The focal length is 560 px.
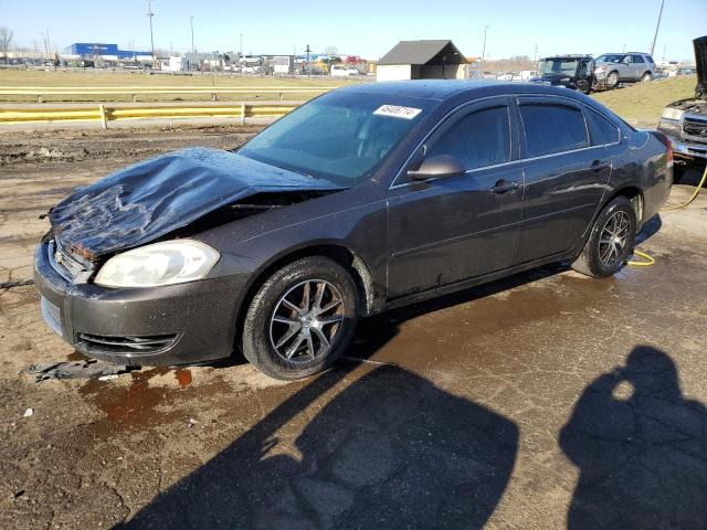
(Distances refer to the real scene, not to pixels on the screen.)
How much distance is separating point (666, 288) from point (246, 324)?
158 inches

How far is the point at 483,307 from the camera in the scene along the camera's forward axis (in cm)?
459

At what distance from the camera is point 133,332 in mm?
2863

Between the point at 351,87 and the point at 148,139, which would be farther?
the point at 148,139

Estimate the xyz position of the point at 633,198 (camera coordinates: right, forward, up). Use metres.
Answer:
(2.63, 5.30, 0.63)

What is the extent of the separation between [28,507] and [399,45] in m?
34.9

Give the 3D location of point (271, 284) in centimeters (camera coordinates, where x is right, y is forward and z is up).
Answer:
(-45, 310, -11)

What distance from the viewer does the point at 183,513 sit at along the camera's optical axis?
2.37m

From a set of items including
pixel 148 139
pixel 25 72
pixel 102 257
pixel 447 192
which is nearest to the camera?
pixel 102 257

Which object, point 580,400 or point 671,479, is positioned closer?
point 671,479

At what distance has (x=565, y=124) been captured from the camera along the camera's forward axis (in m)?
4.55

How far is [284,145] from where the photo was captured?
423 centimetres

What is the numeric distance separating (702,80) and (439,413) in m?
9.27

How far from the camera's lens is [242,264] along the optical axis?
9.69 ft

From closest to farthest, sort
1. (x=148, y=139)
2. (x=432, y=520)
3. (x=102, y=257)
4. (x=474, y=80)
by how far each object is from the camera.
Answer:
(x=432, y=520), (x=102, y=257), (x=474, y=80), (x=148, y=139)

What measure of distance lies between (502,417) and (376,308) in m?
1.03

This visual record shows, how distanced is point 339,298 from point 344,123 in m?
1.41

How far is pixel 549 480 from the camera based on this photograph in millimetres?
2648

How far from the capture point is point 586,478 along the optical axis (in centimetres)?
268

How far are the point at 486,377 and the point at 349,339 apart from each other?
2.92ft

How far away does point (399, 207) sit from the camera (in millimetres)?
3496

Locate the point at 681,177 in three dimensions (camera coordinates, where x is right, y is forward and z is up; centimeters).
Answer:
(598, 1030, 160)

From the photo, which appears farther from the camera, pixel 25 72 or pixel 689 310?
pixel 25 72
